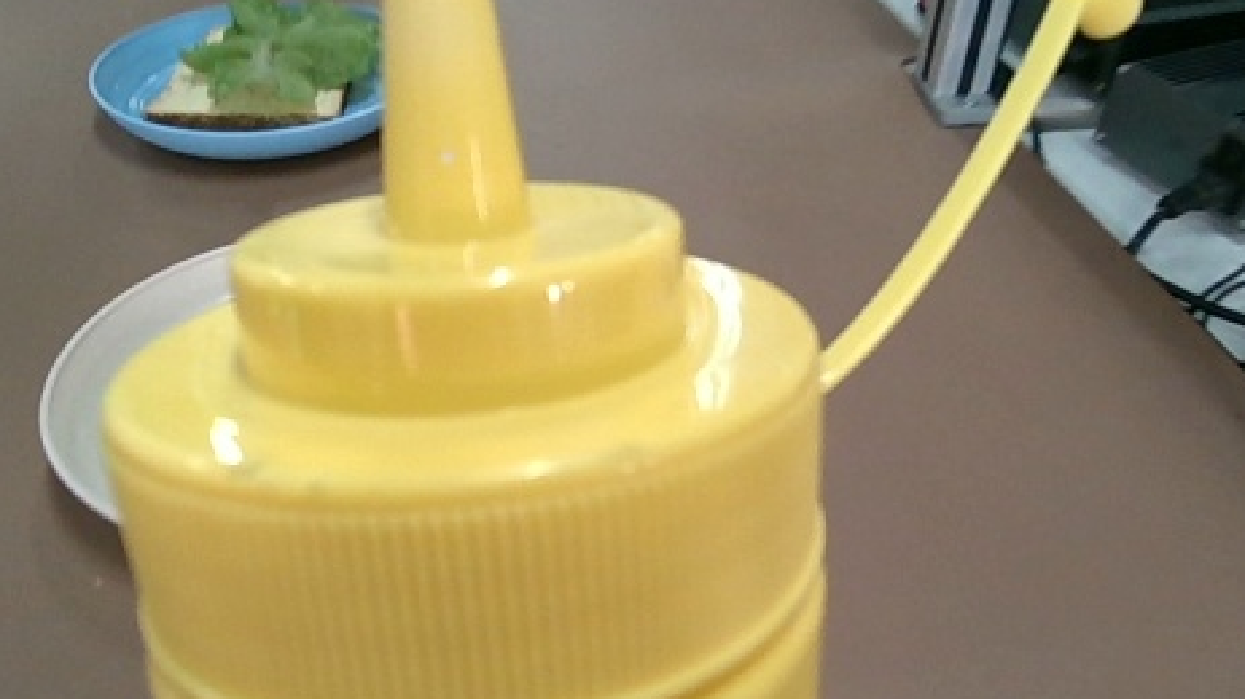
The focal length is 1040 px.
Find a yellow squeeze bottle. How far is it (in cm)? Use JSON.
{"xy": [485, 573], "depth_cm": 6.4}
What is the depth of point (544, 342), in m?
0.068
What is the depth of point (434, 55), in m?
0.074
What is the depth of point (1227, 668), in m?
0.350
